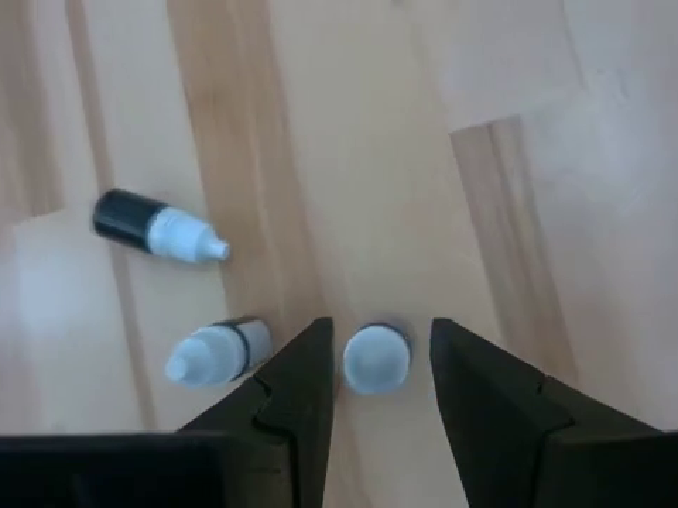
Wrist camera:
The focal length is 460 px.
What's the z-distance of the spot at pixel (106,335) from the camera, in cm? 17.6 cm
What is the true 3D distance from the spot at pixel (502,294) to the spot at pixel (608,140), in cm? 5.8 cm
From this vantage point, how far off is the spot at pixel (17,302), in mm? 185 mm
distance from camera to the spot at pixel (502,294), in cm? 14.7 cm
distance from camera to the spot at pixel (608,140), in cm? 14.2 cm
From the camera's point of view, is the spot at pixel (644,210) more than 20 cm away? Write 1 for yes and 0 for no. 0
